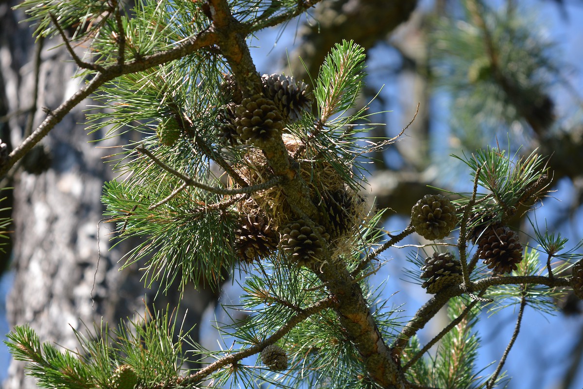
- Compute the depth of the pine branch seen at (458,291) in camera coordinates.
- about 31.5 inches
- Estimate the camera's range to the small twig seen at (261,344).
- about 30.7 inches
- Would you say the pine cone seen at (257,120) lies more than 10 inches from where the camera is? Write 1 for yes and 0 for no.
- 1
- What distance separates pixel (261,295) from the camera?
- about 32.8 inches
